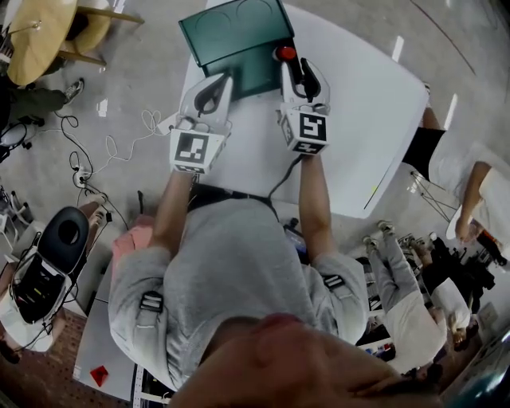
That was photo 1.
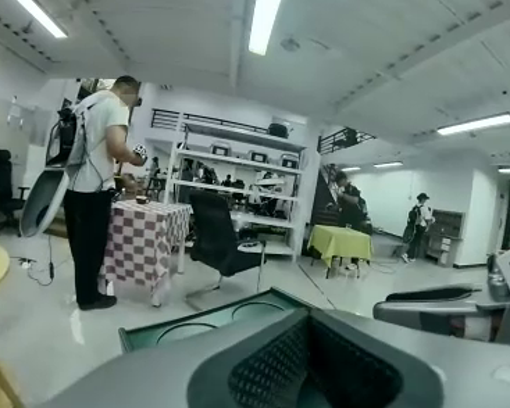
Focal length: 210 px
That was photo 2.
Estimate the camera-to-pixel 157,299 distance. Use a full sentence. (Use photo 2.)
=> From the lens, pixel 157,299 is about 1.6 meters away.
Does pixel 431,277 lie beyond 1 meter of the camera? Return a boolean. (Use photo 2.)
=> true
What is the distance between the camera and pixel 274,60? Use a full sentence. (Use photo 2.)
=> Pixel 274,60 sits 2.7 meters from the camera.
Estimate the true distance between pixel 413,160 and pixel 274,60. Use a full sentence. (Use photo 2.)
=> The segment joining pixel 413,160 and pixel 274,60 has a length of 4.2 meters.
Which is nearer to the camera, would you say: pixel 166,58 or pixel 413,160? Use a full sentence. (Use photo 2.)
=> Between pixel 166,58 and pixel 413,160, the one more in the foreground is pixel 166,58.
